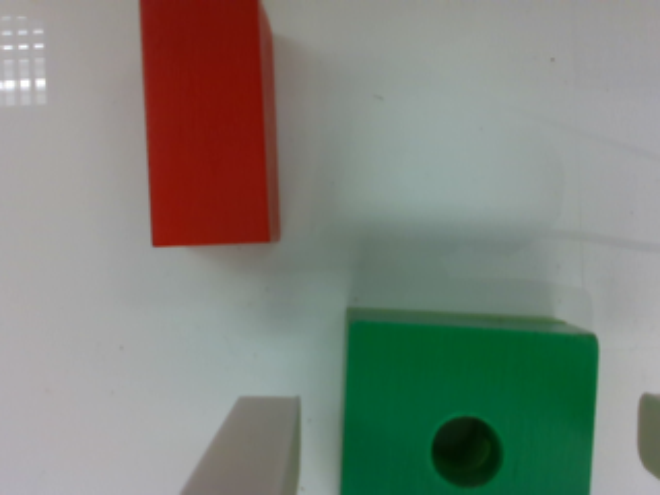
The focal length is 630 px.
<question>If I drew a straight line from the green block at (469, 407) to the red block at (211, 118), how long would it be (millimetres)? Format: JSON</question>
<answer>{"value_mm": 93}</answer>
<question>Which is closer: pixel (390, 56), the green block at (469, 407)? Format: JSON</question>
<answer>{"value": "green block at (469, 407)"}</answer>
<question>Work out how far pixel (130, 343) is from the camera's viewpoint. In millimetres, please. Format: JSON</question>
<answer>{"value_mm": 181}</answer>
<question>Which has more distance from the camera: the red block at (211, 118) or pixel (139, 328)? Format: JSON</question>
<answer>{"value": "pixel (139, 328)"}</answer>
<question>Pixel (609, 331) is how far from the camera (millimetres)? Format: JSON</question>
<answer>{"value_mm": 181}</answer>
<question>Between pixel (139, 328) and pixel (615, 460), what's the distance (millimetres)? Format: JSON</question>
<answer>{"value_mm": 141}</answer>
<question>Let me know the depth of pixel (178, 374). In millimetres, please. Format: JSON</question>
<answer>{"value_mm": 182}</answer>
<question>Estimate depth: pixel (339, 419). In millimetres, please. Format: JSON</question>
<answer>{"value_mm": 182}</answer>
